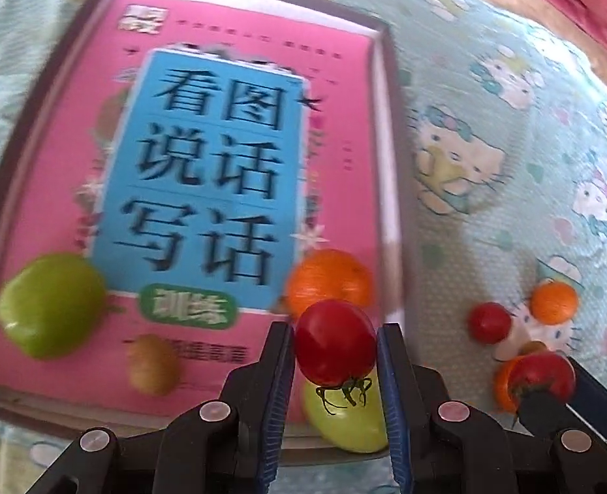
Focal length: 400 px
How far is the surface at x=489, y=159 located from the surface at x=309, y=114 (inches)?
around 6.6 in
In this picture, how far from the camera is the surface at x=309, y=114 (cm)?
around 25.9 cm
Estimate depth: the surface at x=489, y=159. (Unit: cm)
around 31.7 cm
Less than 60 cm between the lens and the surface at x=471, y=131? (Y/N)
Y
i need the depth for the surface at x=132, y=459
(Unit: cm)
around 7.2 cm
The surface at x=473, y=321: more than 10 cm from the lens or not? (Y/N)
Y
